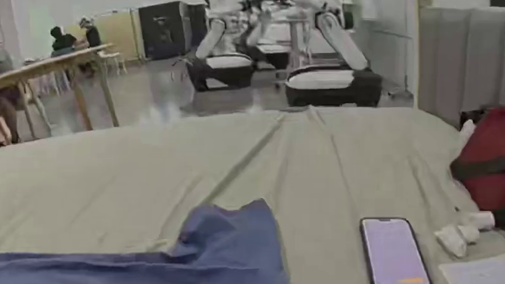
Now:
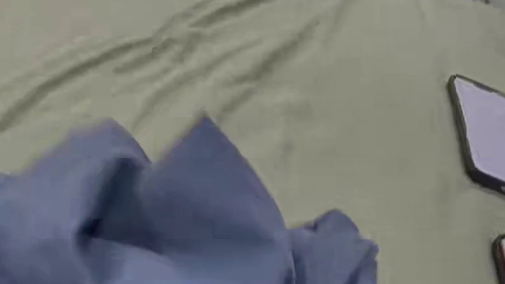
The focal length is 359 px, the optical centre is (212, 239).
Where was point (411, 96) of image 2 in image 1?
[333, 247]
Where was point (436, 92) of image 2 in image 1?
[352, 234]
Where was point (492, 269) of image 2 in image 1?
out of view
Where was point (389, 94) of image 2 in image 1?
[318, 252]
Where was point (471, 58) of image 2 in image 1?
[378, 190]
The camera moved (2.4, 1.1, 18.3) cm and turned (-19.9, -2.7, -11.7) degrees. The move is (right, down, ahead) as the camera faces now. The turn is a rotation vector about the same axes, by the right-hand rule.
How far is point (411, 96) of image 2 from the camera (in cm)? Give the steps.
Match in image 1: (333, 247)
Lens distortion: too large to triangulate
Estimated depth ≈ 27.2 cm
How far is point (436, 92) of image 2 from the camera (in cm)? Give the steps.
Match in image 1: (352, 234)
Lens distortion: too large to triangulate
Estimated depth ≈ 27.9 cm
